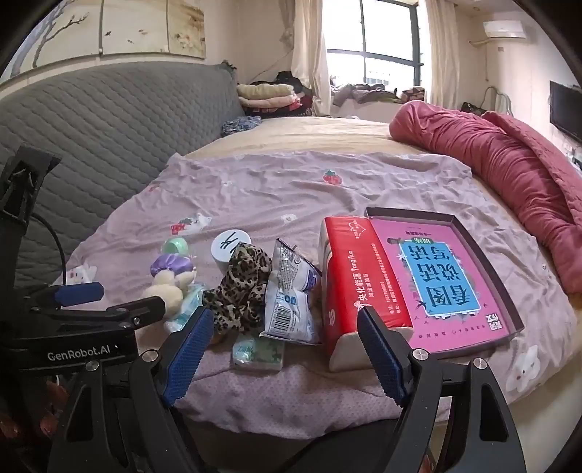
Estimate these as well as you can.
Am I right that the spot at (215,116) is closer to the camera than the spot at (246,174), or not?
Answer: No.
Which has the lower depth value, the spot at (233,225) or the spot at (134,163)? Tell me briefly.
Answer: The spot at (233,225), I think.
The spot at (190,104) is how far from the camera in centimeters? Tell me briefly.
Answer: About 98.0 cm.
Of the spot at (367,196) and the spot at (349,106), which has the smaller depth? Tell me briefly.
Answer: The spot at (367,196), by the look of it.
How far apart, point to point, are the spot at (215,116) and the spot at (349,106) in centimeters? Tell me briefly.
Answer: roughly 201.6 cm
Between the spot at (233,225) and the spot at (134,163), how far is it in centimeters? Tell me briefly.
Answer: About 58.6 cm.
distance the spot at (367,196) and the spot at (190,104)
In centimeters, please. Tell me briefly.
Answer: About 110.5 cm, straight-line.
